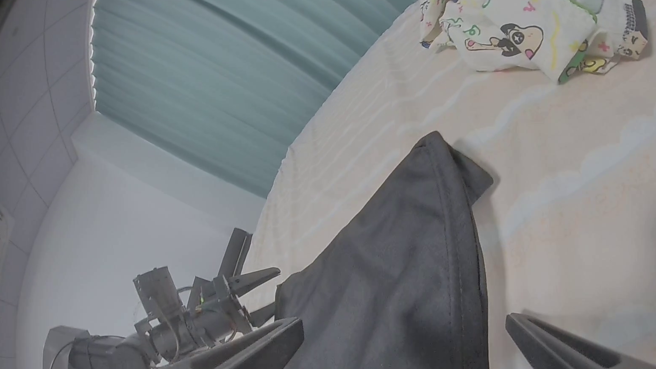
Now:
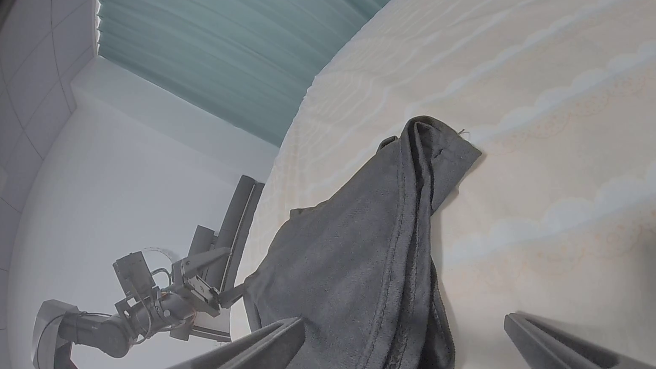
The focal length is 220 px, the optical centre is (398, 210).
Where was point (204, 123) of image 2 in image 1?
[196, 179]
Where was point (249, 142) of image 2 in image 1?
[238, 195]
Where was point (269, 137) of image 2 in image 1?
[257, 191]
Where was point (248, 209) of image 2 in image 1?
[240, 259]
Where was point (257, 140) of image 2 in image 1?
[245, 193]
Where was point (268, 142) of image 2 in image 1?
[257, 195]
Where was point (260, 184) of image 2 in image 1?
[250, 236]
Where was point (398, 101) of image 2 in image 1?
[290, 258]
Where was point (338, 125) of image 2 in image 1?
[276, 245]
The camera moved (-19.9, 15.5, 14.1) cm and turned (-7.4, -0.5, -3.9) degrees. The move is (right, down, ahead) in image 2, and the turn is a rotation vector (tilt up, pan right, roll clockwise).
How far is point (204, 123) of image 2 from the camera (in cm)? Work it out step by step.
Same point in image 1: (196, 179)
Lens distortion: too large to triangulate
Depth by eye ≈ 166.0 cm
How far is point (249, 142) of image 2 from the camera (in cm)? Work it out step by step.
Same point in image 1: (238, 195)
Lens distortion: too large to triangulate
Depth by eye ≈ 199.8 cm
